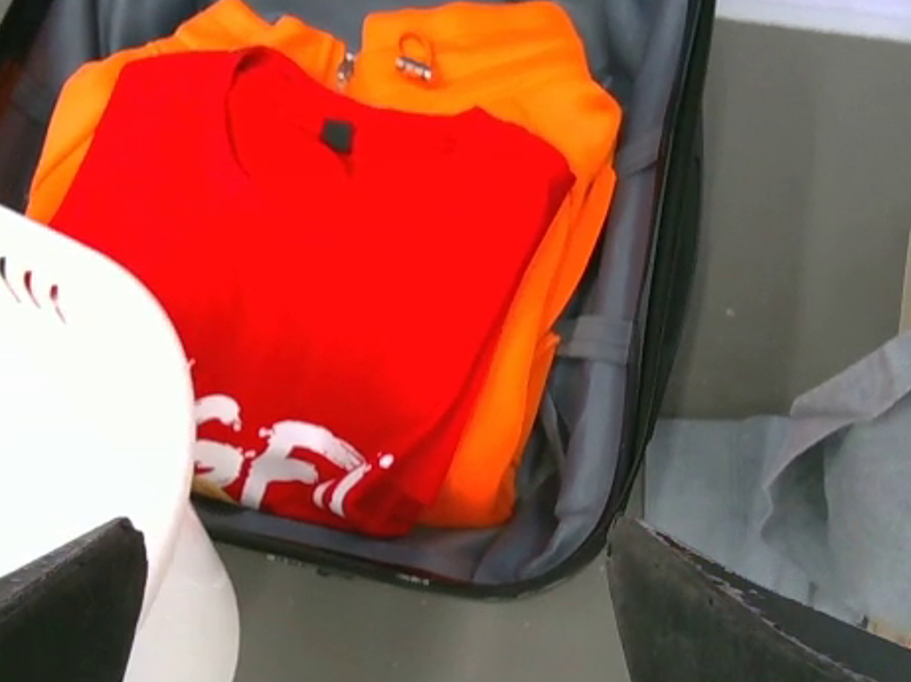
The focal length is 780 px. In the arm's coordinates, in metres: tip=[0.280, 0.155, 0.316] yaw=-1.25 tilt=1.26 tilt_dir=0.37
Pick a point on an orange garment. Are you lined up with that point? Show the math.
Orange garment: at (524, 64)
Where the gripper would land, going straight down: (463, 668)
Offset right in the picture ≈ 0.049 m
Offset up in the picture ≈ 0.307 m
Picture right, in the arm's axes = (cos(yaw), sin(yaw)) = (cos(-1.25), sin(-1.25)) = (0.315, -0.949)
Picture up, in the arm's axes = (-sin(yaw), cos(yaw)) = (0.949, 0.315)
Move = offset right · picture right + offset up · picture up = 0.049 · (0.315, -0.949) + 0.307 · (0.949, 0.315) = (0.307, 0.050) m
Goal = tip + move = (0.280, 0.155) + (0.307, 0.050) = (0.587, 0.205) m
Length of the move = √(0.307² + 0.050²) = 0.311 m
Lined up (within 0.02 m)? 0.311 ≥ 0.02, so no
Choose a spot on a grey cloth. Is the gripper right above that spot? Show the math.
Grey cloth: at (872, 461)
Where the gripper would land, going straight down: (463, 668)
Offset right in the picture ≈ 0.128 m
Offset up in the picture ≈ 0.036 m
Picture right, in the arm's axes = (cos(yaw), sin(yaw)) = (cos(-1.25), sin(-1.25)) = (0.315, -0.949)
Picture up, in the arm's axes = (-sin(yaw), cos(yaw)) = (0.949, 0.315)
Move = offset right · picture right + offset up · picture up = 0.128 · (0.315, -0.949) + 0.036 · (0.949, 0.315) = (0.074, -0.110) m
Goal = tip + move = (0.280, 0.155) + (0.074, -0.110) = (0.354, 0.045) m
Length of the move = √(0.074² + (-0.110)²) = 0.133 m
Lined up (within 0.02 m)? 0.133 ≥ 0.02, so no
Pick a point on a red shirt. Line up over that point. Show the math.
Red shirt: at (317, 283)
Where the gripper would land, going straight down: (463, 668)
Offset right in the picture ≈ -0.060 m
Offset up in the picture ≈ 0.172 m
Picture right, in the arm's axes = (cos(yaw), sin(yaw)) = (cos(-1.25), sin(-1.25)) = (0.315, -0.949)
Picture up, in the arm's axes = (-sin(yaw), cos(yaw)) = (0.949, 0.315)
Move = offset right · picture right + offset up · picture up = -0.060 · (0.315, -0.949) + 0.172 · (0.949, 0.315) = (0.144, 0.111) m
Goal = tip + move = (0.280, 0.155) + (0.144, 0.111) = (0.424, 0.266) m
Length of the move = √(0.144² + 0.111²) = 0.182 m
Lined up already (within 0.02 m)? 0.182 ≥ 0.02, so no
